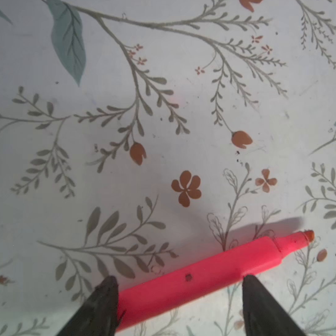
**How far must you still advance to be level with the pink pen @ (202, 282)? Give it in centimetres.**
0.6

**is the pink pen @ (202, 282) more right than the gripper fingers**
Yes

